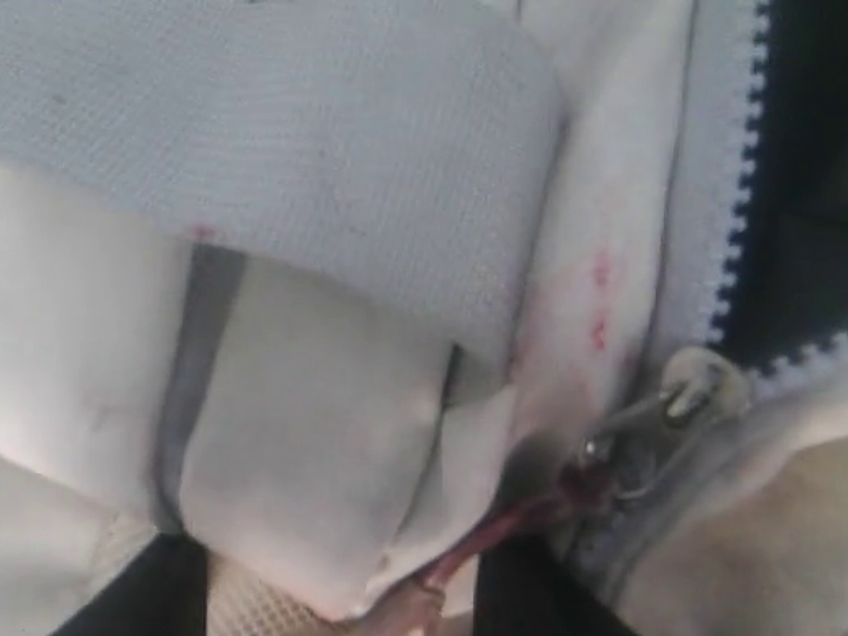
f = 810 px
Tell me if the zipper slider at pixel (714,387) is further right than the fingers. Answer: Yep
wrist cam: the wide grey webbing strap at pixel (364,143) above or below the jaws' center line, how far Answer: 0.062 m up
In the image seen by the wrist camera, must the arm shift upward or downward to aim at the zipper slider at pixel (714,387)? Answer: Up
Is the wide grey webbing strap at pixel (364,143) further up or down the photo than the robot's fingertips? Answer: Up
